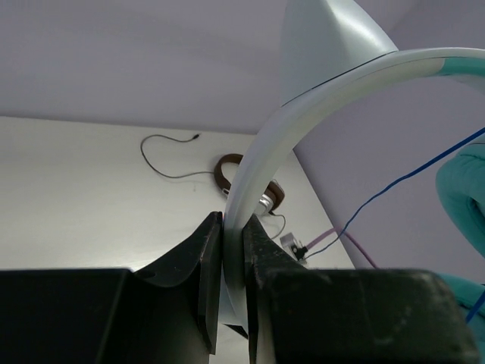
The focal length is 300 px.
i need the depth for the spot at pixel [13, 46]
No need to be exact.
0.47 m.
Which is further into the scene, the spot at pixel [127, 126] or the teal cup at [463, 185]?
The spot at pixel [127, 126].
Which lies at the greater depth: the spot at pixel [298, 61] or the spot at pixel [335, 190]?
The spot at pixel [335, 190].
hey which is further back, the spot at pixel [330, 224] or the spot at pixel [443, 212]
The spot at pixel [330, 224].
